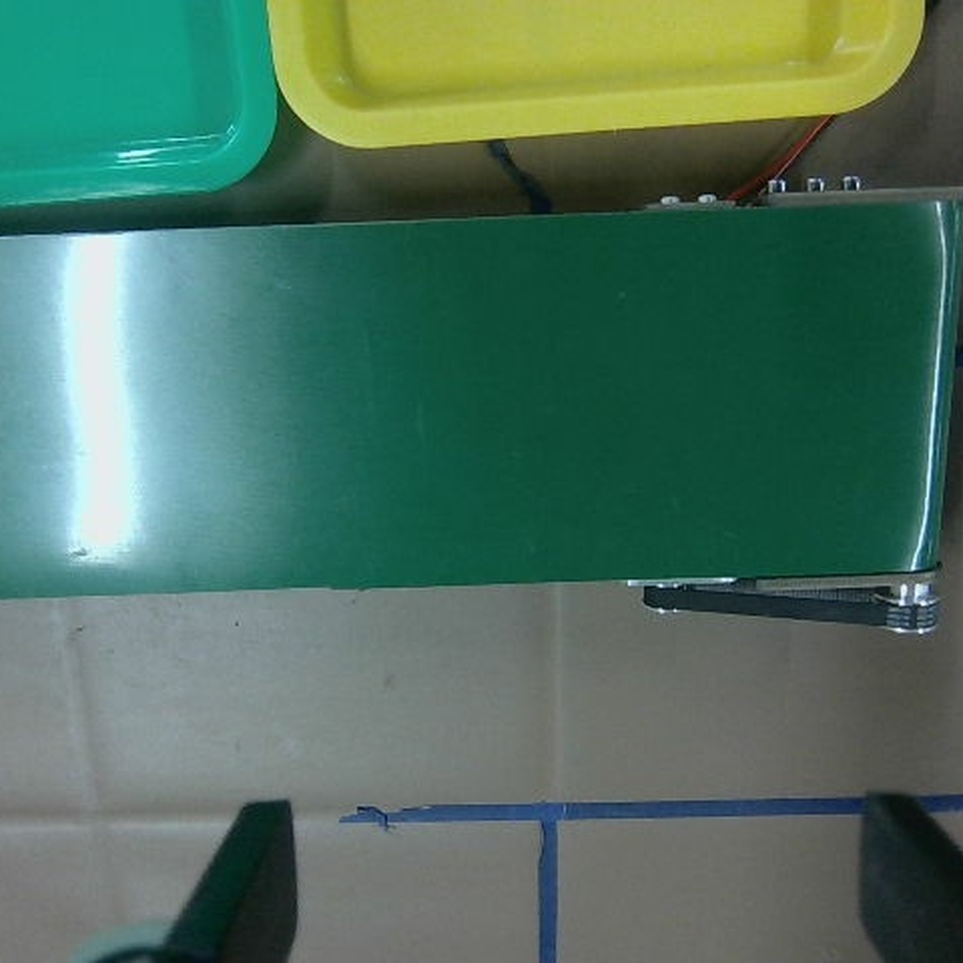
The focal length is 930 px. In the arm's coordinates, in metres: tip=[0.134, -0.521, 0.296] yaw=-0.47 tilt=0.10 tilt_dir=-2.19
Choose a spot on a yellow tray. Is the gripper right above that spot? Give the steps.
Yellow tray: pixel (376, 71)
Where the gripper would land: (542, 517)
Gap right in the picture ≈ -0.069 m
Gap up in the picture ≈ 0.187 m
Picture right, in the arm's axes = (cos(yaw), sin(yaw)) = (cos(-0.47), sin(-0.47)) = (0.892, -0.453)
Picture up, in the arm's axes = (-sin(yaw), cos(yaw)) = (0.453, 0.892)
Move = gap right × picture right + gap up × picture up = -0.069 × (0.892, -0.453) + 0.187 × (0.453, 0.892) = (0.023, 0.198) m
Target = tip + move = (0.134, -0.521) + (0.023, 0.198) = (0.157, -0.323) m
Length of the move = √(0.023² + 0.198²) = 0.199 m
Lined up (within 0.02 m)? 0.199 ≥ 0.02, so no
